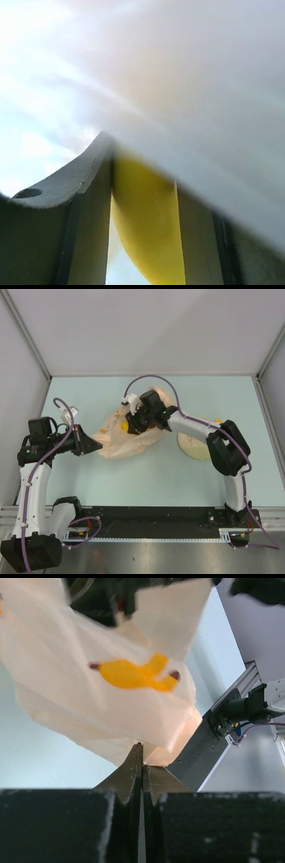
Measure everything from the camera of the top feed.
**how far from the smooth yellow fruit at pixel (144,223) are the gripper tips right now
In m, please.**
0.04

